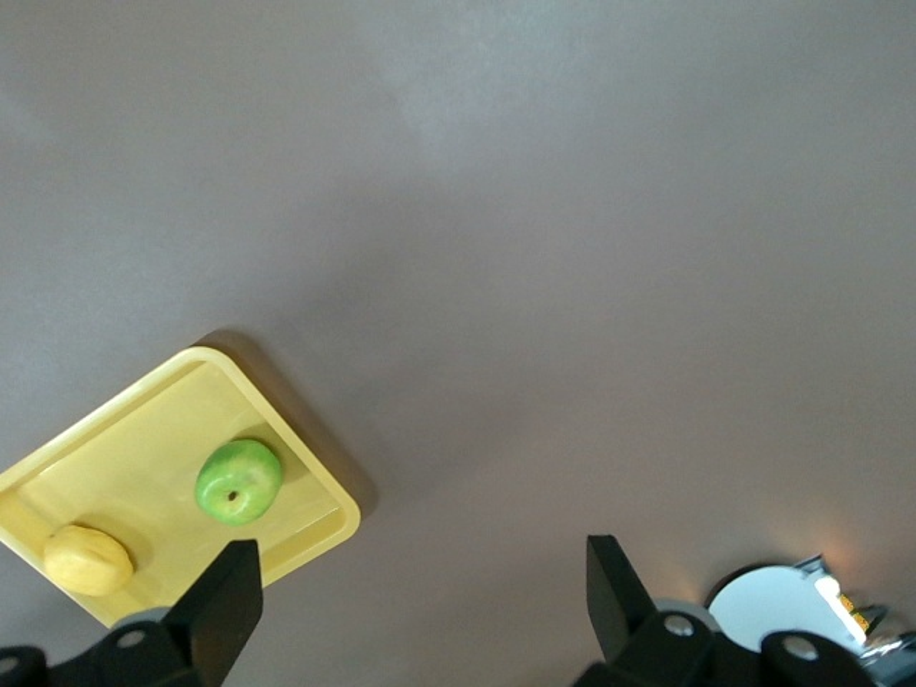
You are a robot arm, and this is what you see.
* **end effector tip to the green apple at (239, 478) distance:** 42.4 centimeters.
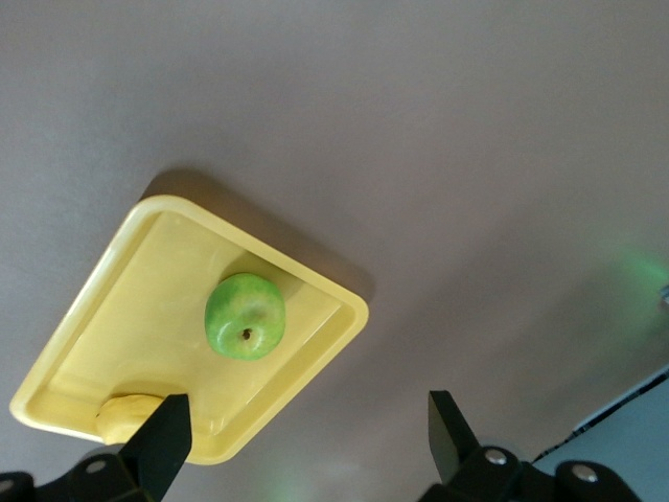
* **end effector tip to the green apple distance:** 21.3 centimeters.
